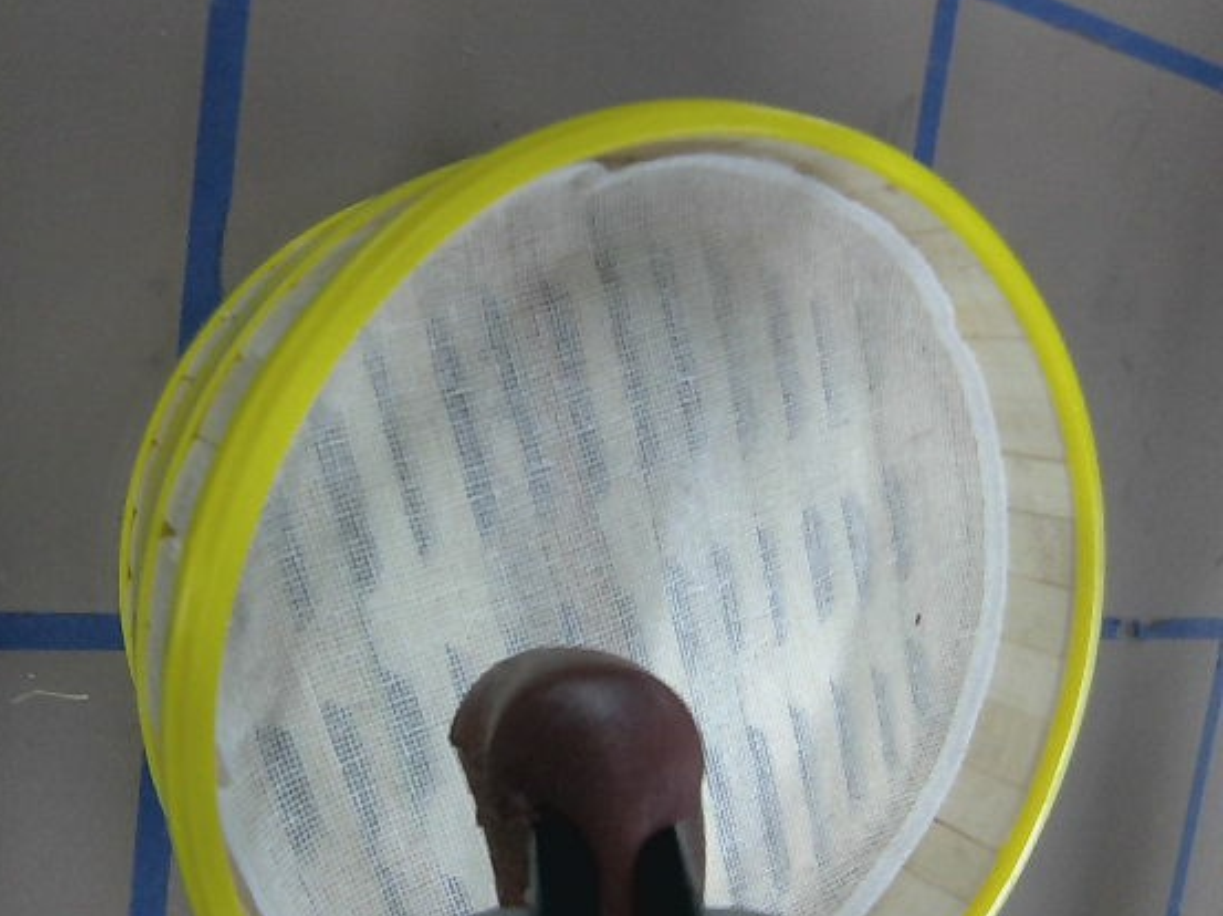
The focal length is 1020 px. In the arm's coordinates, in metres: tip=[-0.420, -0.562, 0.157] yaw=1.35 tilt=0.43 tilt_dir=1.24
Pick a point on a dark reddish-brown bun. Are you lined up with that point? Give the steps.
Dark reddish-brown bun: at (573, 764)
Going straight down, the gripper lands at: (433, 709)
Offset right in the picture ≈ -0.012 m, after correcting for the viewing angle (in raw pixels, the point is right of the landing spot)
Offset up in the picture ≈ 0.024 m, after correcting for the viewing angle (in raw pixels, the point is below the landing spot)
Picture right, in the arm's axes = (cos(yaw), sin(yaw)) = (cos(1.35), sin(1.35)) = (0.219, 0.976)
Picture up, in the arm's axes = (-sin(yaw), cos(yaw)) = (-0.976, 0.219)
Move = offset right × picture right + offset up × picture up = -0.012 × (0.219, 0.976) + 0.024 × (-0.976, 0.219) = (-0.026, -0.006) m
New position = tip + move = (-0.420, -0.562) + (-0.026, -0.006) = (-0.446, -0.568) m
Distance to move = √((-0.026)² + (-0.006)²) = 0.027 m
Lined up (within 0.02 m)? 0.027 ≥ 0.02, so no
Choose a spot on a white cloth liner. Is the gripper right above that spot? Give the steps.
White cloth liner: at (693, 452)
Going straight down, the gripper lands at: (433, 709)
Offset right in the picture ≈ 0.069 m
Offset up in the picture ≈ 0.054 m
Picture right, in the arm's axes = (cos(yaw), sin(yaw)) = (cos(1.35), sin(1.35)) = (0.219, 0.976)
Picture up, in the arm's axes = (-sin(yaw), cos(yaw)) = (-0.976, 0.219)
Move = offset right × picture right + offset up × picture up = 0.069 × (0.219, 0.976) + 0.054 × (-0.976, 0.219) = (-0.038, 0.079) m
New position = tip + move = (-0.420, -0.562) + (-0.038, 0.079) = (-0.458, -0.483) m
Distance to move = √((-0.038)² + 0.079²) = 0.088 m
Lined up (within 0.02 m)? 0.088 ≥ 0.02, so no
